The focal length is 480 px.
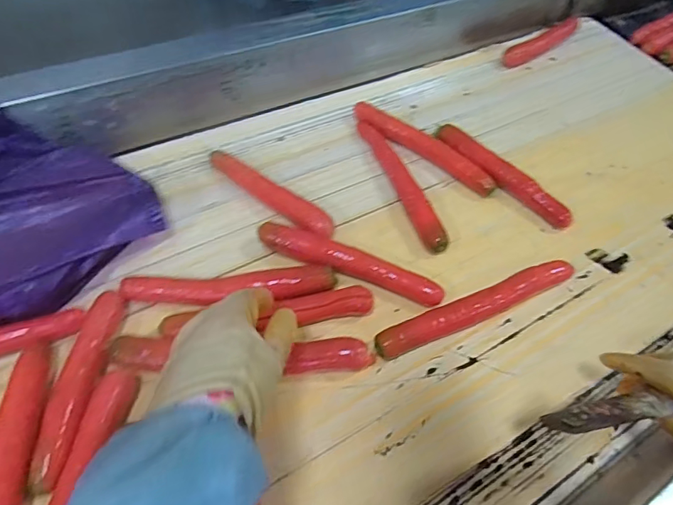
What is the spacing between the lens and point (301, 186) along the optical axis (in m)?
0.691

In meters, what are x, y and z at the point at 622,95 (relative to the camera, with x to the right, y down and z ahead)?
(0.505, -0.278, 0.783)

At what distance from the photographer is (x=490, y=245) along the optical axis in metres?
0.628

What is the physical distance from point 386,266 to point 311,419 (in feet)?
0.627

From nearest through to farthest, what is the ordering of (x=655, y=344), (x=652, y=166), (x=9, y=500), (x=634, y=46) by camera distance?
(x=9, y=500)
(x=655, y=344)
(x=652, y=166)
(x=634, y=46)

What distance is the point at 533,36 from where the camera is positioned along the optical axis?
914mm

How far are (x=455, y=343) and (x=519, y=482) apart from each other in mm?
154

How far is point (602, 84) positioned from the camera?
79.2 centimetres

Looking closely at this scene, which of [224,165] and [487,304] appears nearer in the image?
[487,304]

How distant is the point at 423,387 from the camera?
1.719ft

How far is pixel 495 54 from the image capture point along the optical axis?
0.878 meters

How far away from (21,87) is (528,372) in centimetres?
71.9

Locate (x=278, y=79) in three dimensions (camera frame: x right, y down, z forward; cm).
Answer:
(-8.7, -27.0, 75.7)

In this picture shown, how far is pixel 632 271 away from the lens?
0.600 meters

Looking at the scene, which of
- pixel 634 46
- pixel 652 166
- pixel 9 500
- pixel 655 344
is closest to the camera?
pixel 9 500

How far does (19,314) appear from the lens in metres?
0.540

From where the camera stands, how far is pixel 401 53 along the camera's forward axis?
84.9 cm

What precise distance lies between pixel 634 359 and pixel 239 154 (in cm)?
56.2

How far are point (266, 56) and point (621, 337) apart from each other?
62.4cm

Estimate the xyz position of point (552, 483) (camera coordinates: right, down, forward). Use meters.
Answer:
(0.213, 0.227, 0.461)

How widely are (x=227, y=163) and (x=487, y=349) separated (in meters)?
0.421

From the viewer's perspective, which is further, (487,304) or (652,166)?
(652,166)

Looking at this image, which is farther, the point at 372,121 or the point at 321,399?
the point at 372,121
